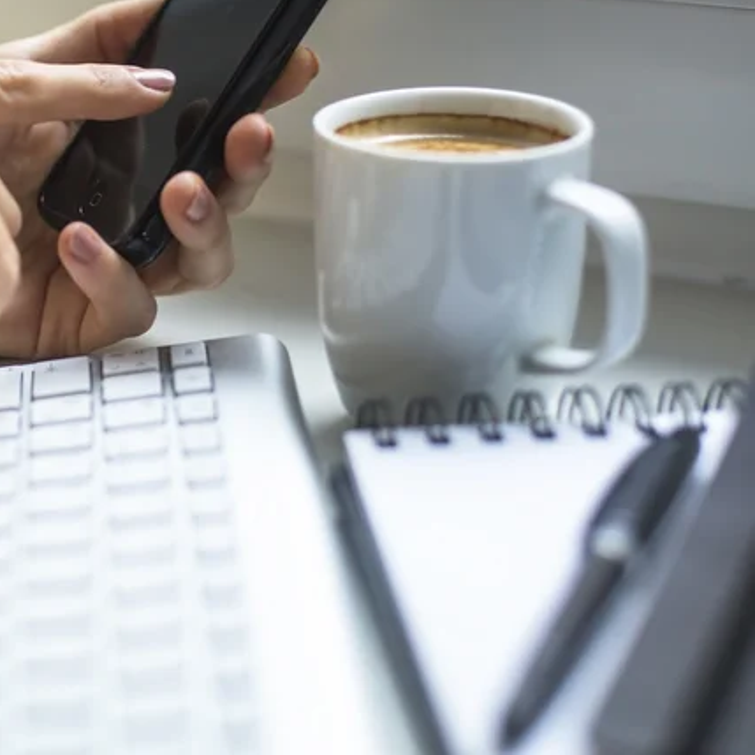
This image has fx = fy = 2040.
Measured in 3D, the distance from the notebook spiral binding at (539, 412) to the black smartphone at (210, 58) is 142 mm.
distance from the spot at pixel (398, 602) to the spot at pixel (270, 291) is roughly 219 mm
Seen from the camera, the black smartphone at (210, 58) lies at a depth of 592 mm.
Between the spot at pixel (398, 602) and the spot at pixel (534, 331), the nearer to the camera turns out to be the spot at pixel (398, 602).
Of the spot at pixel (270, 291) and the notebook spiral binding at (539, 412), the shallower in depth is the notebook spiral binding at (539, 412).
The image puts the spot at pixel (285, 535) at a depth of 469 mm.
